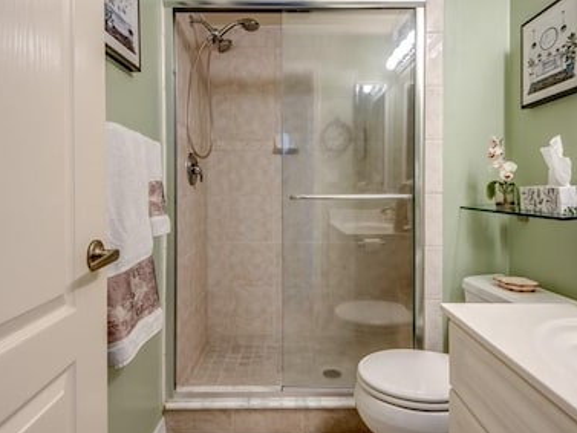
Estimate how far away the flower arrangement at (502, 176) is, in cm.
142.6
